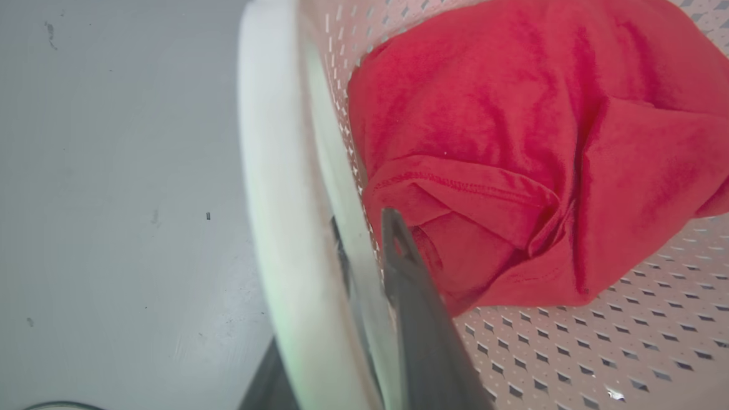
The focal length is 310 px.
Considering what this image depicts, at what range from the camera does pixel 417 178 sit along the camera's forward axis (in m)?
0.202

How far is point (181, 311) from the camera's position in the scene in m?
0.241

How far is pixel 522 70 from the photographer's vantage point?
18.4 cm

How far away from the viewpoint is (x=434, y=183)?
7.95 inches

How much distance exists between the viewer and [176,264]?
0.237 meters

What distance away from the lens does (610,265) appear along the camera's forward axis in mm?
190

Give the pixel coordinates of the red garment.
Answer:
[539,139]

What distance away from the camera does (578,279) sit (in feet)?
0.663
